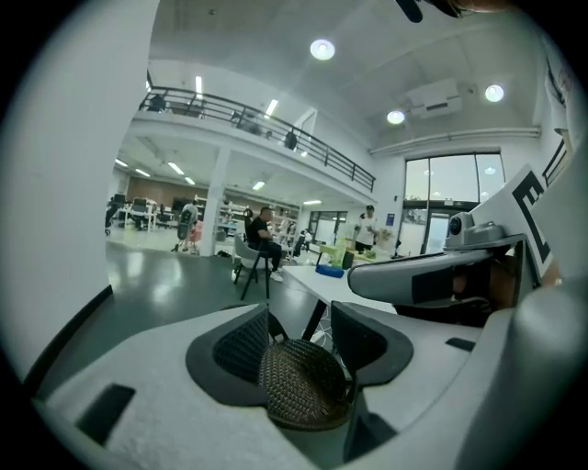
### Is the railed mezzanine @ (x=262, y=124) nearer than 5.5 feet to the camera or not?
no

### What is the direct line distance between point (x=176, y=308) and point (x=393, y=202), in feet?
20.6 feet

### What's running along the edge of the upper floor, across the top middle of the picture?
a black metal railing

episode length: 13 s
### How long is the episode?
The episode is 13 seconds long.

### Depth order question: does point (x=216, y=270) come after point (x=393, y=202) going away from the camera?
no

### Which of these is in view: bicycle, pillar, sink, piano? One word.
Pillar

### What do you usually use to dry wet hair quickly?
a hair dryer

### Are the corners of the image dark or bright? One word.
Dark

